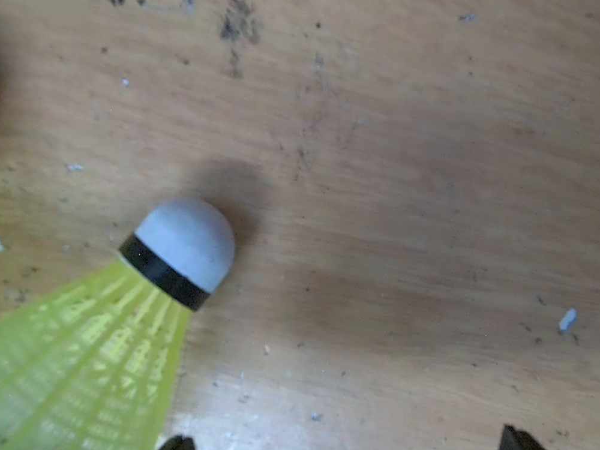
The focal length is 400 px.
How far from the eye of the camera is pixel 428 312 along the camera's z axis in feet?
0.423

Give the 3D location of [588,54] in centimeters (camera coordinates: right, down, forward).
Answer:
(9.3, -5.1, 12.2)

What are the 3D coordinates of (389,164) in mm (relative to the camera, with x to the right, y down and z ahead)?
(29, -18, 126)

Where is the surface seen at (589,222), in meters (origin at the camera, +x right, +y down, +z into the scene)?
(0.096, -0.001, 0.125)

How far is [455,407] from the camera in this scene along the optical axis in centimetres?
13.0

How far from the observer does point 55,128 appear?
5.10 inches

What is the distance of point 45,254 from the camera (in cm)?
13.2

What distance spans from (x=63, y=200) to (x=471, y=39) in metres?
0.136

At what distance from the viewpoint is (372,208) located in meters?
0.128

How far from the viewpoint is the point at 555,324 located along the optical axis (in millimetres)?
128

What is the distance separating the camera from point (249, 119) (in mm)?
127

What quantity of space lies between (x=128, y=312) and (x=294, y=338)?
0.050 m

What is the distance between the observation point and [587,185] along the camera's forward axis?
0.125 meters

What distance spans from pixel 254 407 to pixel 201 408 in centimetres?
1.7

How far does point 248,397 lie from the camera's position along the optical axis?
13.3 centimetres

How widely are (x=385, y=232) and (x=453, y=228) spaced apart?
22mm

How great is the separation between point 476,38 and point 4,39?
0.471ft

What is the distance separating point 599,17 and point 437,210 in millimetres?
77
